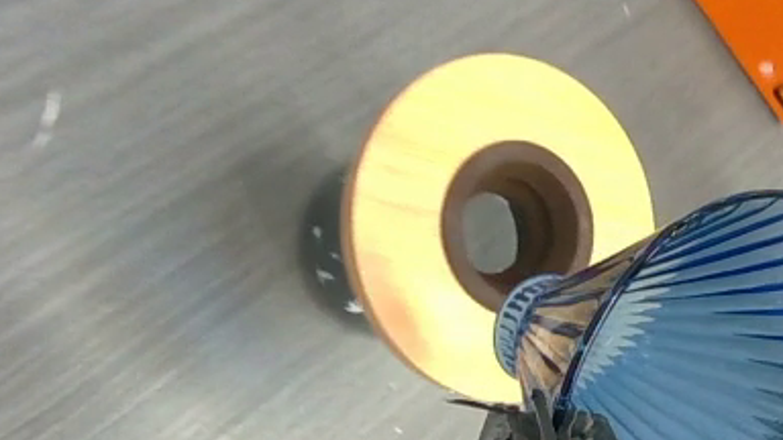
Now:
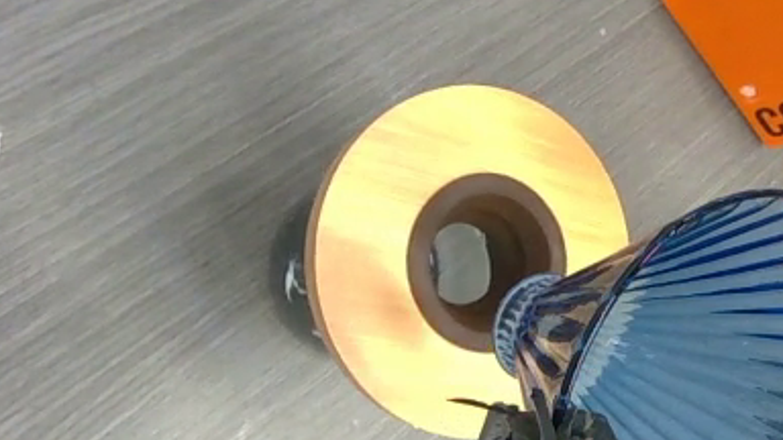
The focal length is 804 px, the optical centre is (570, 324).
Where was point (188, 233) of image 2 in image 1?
[234, 194]
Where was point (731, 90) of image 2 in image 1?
[749, 68]
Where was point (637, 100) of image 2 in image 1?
[659, 76]
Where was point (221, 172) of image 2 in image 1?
[265, 136]
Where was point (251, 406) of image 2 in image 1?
[294, 366]
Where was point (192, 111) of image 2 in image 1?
[237, 76]
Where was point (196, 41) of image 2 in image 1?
[241, 9]
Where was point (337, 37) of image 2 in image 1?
[374, 8]
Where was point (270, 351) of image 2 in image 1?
[311, 312]
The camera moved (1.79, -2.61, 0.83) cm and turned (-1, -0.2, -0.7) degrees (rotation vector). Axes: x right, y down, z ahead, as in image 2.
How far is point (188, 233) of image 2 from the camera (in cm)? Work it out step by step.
Same point in image 1: (234, 194)
Lens distortion: small
Corrected for the turn = (234, 194) rotated by (1, 0.2, 0.7) degrees = (238, 176)
Parallax in y = 176 − 233 = -57 px
Pixels from centre = 176 − 324 = -148 px
Depth = (focal length × move down − pixels from centre × move ahead) / parallax = (804 × (-2.61) − (-148) × 0.83) / (-57) = (-2098.44 − (-122.84)) / (-57) = -1975.6 / (-57) = 34.7 cm
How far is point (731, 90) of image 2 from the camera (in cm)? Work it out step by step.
Same point in image 1: (749, 68)
Lens distortion: small
Corrected for the turn = (749, 68) rotated by (1, 0.2, 0.7) degrees = (756, 54)
Parallax in y = 54 − 90 = -36 px
Pixels from centre = 54 − 324 = -270 px
Depth = (focal length × move down − pixels from centre × move ahead) / parallax = (804 × (-2.61) − (-270) × 0.83) / (-36) = (-2098.44 − (-224.1)) / (-36) = -1874.34 / (-36) = 52.1 cm
